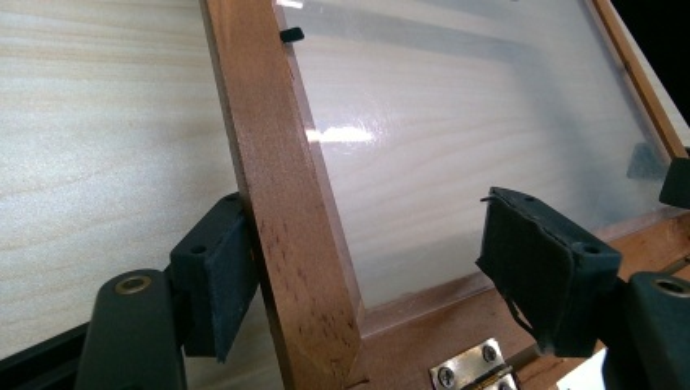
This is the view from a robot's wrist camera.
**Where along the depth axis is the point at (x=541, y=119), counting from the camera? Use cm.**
The depth of the point at (x=541, y=119) is 25.1 centimetres.

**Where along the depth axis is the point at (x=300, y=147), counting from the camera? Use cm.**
The depth of the point at (x=300, y=147) is 8.1 centimetres.

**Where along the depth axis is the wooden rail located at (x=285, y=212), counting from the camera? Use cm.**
The depth of the wooden rail located at (x=285, y=212) is 7.5 centimetres.

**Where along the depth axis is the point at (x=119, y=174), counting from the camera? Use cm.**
The depth of the point at (x=119, y=174) is 11.1 centimetres.

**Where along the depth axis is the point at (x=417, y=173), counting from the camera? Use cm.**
The depth of the point at (x=417, y=173) is 17.2 centimetres.

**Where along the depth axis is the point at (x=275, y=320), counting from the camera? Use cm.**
The depth of the point at (x=275, y=320) is 7.0 centimetres.

